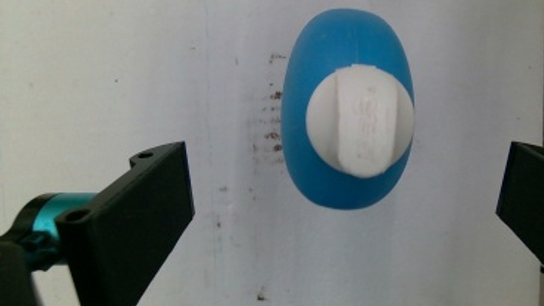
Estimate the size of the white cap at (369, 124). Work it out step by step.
Physical size ≈ 3.2 cm
Opposite edges: (312, 96), (408, 144)
Size in the image = √((408 − 312)² + (144 − 96)²) = 107 px
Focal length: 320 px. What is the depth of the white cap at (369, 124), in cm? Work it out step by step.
Distance from the camera = focal length × physical size / size in the image = 320 × 3.2 / 107 = 9.6 cm
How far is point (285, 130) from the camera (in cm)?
12.3
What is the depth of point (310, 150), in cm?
11.1
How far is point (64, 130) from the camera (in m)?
0.28
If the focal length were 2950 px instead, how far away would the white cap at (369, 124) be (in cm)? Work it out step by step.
Distance from the camera = focal length × physical size / size in the image = 2950 × 3.2 / 107 = 88.2 cm
